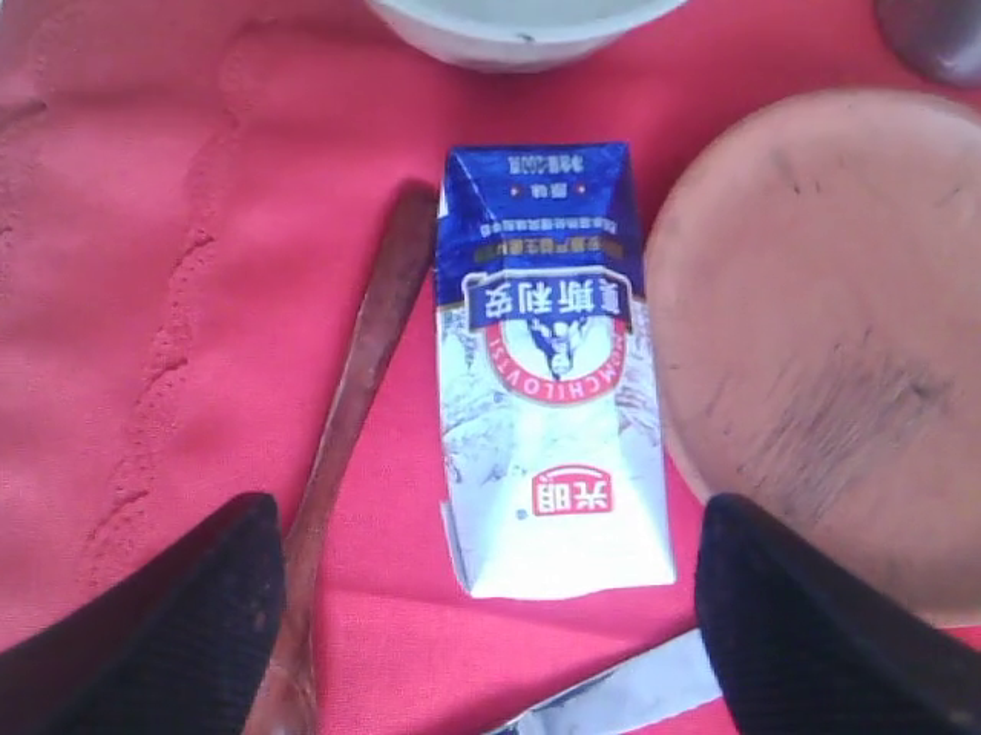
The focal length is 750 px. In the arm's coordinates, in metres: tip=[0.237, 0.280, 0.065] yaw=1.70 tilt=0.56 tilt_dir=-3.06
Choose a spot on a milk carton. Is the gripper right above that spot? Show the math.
Milk carton: at (554, 512)
Going straight down, the gripper lands at: (485, 536)
Gap right in the image ≈ 0.015 m
Gap up in the image ≈ 0.005 m
Image right, in the arm's axes = (cos(yaw), sin(yaw)) = (cos(1.70), sin(1.70)) = (-0.129, 0.992)
Image up, in the arm's axes = (-sin(yaw), cos(yaw)) = (-0.992, -0.129)
Move = gap right * image right + gap up * image up = 0.015 * (-0.129, 0.992) + 0.005 * (-0.992, -0.129) = (-0.007, 0.014) m
Goal = tip + move = (0.237, 0.280) + (-0.007, 0.014) = (0.230, 0.294) m
Length of the move = sqrt((-0.007)^2 + 0.014^2) = 0.016 m
Lined up (within 0.02 m)? 0.016 < 0.02, so yes
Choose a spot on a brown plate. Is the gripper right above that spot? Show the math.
Brown plate: at (816, 244)
Going straight down, the gripper lands at: (485, 536)
Gap right in the image ≈ 0.097 m
Gap up in the image ≈ 0.081 m
Image right, in the arm's axes = (cos(yaw), sin(yaw)) = (cos(1.70), sin(1.70)) = (-0.129, 0.992)
Image up, in the arm's axes = (-sin(yaw), cos(yaw)) = (-0.992, -0.129)
Move = gap right * image right + gap up * image up = 0.097 * (-0.129, 0.992) + 0.081 * (-0.992, -0.129) = (-0.093, 0.086) m
Goal = tip + move = (0.237, 0.280) + (-0.093, 0.086) = (0.144, 0.366) m
Length of the move = sqrt((-0.093)^2 + 0.086^2) = 0.127 m
Lined up (within 0.02 m)? 0.127 >= 0.02, so no
